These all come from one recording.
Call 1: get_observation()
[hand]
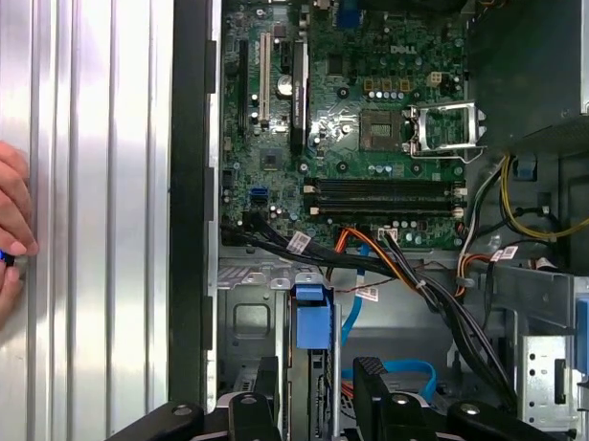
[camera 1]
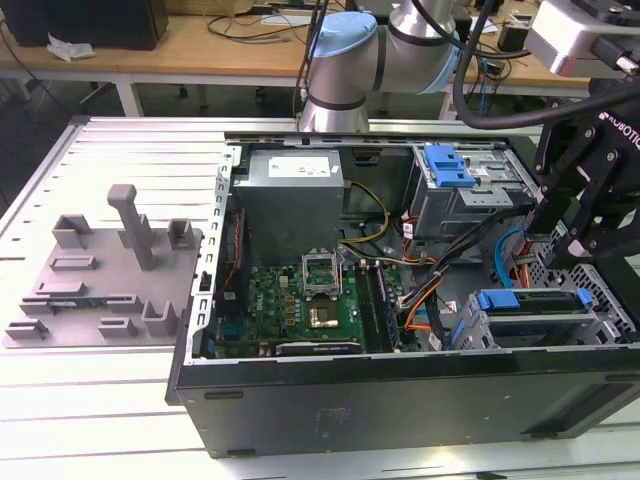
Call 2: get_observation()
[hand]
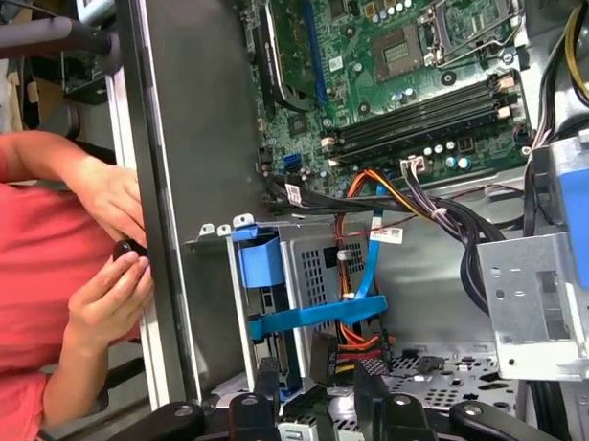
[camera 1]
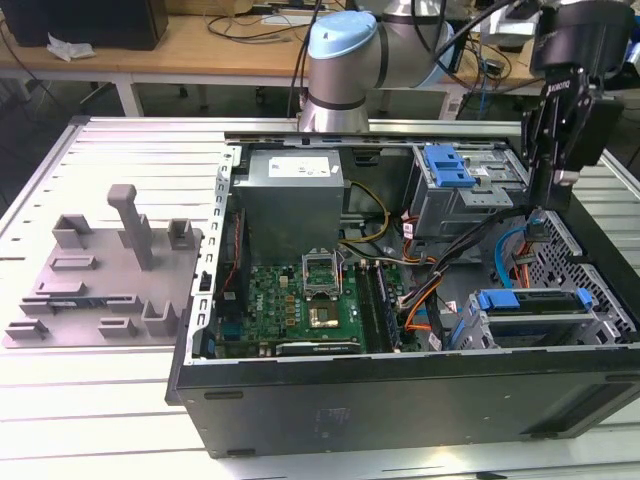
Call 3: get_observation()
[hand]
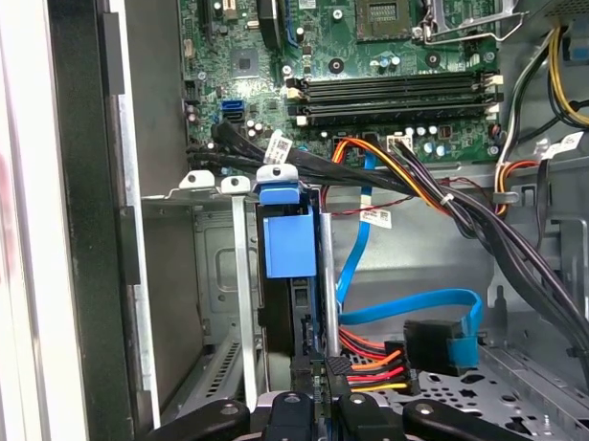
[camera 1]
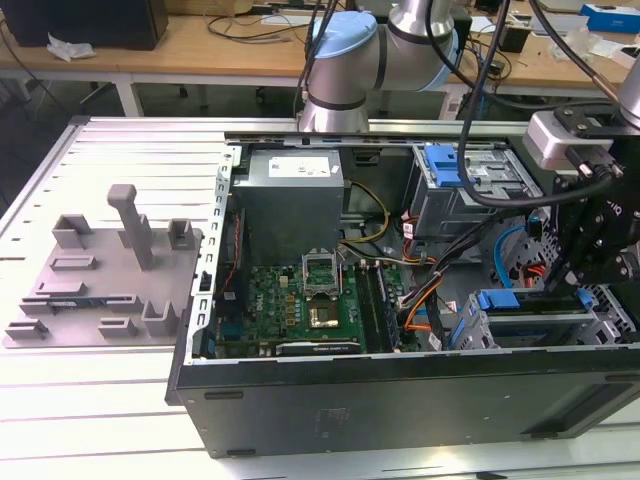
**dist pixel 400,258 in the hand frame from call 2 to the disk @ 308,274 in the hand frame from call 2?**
0.125 m

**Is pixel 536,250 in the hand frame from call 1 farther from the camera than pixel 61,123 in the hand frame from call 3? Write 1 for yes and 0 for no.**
1

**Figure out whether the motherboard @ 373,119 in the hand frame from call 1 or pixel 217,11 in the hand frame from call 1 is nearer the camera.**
pixel 217,11 in the hand frame from call 1

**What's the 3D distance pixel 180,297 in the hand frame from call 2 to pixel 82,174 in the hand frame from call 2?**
0.394 m

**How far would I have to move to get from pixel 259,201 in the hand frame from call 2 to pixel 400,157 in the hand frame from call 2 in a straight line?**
0.148 m

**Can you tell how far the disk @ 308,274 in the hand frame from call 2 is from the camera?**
0.268 m

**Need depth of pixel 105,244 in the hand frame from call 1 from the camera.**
0.391 m

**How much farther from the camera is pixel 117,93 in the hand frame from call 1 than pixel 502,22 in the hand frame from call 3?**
0.113 m

